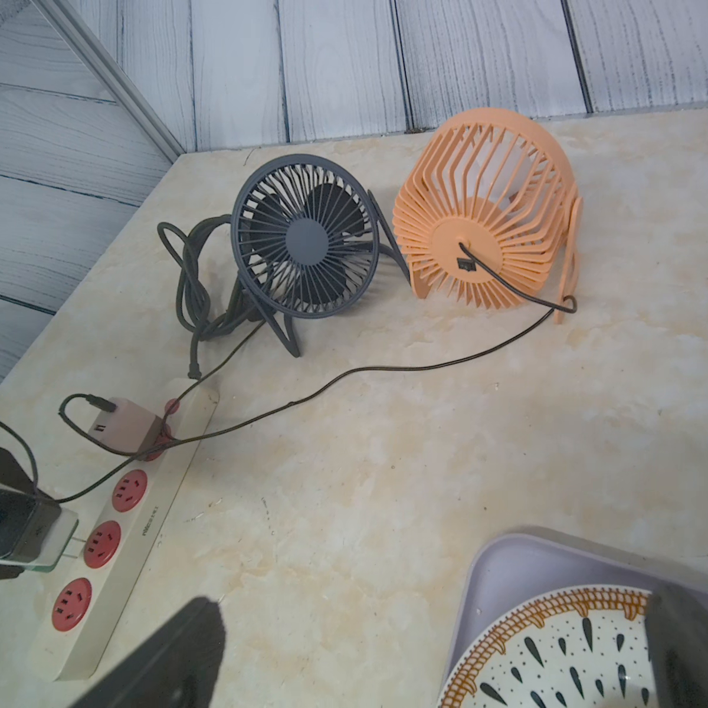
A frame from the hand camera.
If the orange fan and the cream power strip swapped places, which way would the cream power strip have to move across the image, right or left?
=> right
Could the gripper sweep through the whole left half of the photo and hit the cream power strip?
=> yes
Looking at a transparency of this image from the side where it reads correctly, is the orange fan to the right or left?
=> right
